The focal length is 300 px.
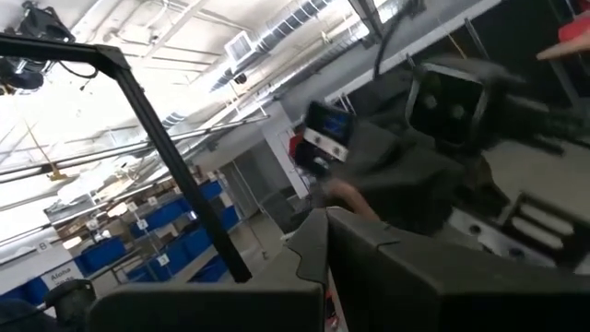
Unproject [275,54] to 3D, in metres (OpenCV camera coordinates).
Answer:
(-0.318, -1.711, 4.492)

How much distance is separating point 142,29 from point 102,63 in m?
2.757

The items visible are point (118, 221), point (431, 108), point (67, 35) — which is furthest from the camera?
point (118, 221)

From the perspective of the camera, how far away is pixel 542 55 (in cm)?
298.9

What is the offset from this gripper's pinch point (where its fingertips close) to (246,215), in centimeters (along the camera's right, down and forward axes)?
(-88.4, 81.1, 514.2)

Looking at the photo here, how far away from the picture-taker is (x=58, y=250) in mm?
2824

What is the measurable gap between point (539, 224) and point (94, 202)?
4.350 metres

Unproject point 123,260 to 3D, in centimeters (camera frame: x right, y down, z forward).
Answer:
(-191.6, 102.7, 328.9)

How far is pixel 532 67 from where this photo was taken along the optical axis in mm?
3588

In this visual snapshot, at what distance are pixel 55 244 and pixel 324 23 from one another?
4192mm

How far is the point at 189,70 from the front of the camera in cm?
405.7

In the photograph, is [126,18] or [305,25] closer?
[126,18]

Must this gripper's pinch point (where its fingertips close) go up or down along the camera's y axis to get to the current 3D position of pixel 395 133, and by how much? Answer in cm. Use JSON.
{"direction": "up", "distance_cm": 4.1}

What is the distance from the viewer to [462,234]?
171 millimetres

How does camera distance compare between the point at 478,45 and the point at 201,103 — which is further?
the point at 201,103

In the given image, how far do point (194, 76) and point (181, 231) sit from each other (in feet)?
7.109

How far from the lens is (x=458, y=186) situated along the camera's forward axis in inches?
6.57

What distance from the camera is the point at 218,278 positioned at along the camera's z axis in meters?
4.237

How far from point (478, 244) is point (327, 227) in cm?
12.5

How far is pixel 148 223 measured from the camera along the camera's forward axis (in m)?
3.521

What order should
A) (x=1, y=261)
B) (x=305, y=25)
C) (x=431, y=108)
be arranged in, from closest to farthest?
(x=431, y=108)
(x=1, y=261)
(x=305, y=25)

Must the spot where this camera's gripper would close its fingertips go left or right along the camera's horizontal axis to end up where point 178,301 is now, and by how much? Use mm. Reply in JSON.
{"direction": "left", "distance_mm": 25}

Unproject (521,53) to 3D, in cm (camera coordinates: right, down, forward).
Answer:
(276.0, -141.2, 361.5)

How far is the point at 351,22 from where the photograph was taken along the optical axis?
14.205 ft

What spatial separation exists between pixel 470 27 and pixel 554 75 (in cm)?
113.5

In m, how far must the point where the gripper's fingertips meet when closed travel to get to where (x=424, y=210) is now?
0.085

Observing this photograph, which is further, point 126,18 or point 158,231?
point 158,231
